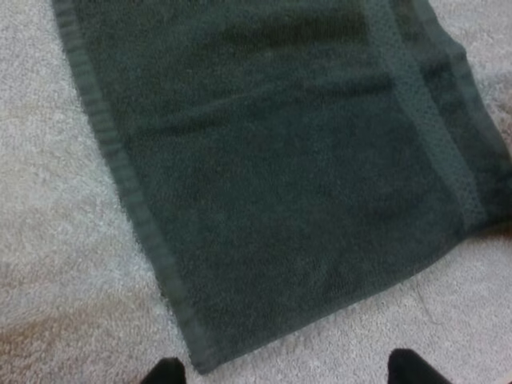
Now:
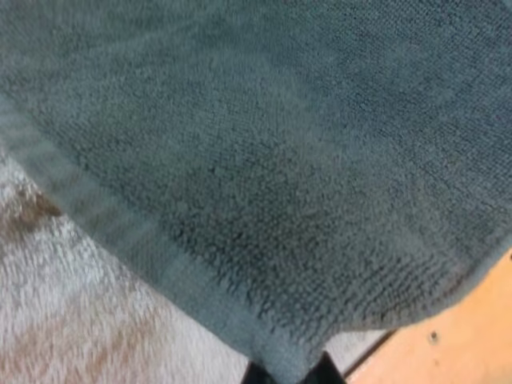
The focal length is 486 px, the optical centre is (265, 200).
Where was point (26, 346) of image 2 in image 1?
out of view
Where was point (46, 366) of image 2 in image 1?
out of view
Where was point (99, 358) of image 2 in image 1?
out of view
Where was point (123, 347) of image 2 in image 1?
out of view
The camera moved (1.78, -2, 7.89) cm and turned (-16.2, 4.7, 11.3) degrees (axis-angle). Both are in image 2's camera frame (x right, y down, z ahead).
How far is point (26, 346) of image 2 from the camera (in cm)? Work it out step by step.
Same point in image 1: out of view, so can't triangulate
Estimated depth ≈ 22.4 cm
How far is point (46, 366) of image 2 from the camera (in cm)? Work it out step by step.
Same point in image 1: out of view, so can't triangulate
Estimated depth ≈ 22.6 cm
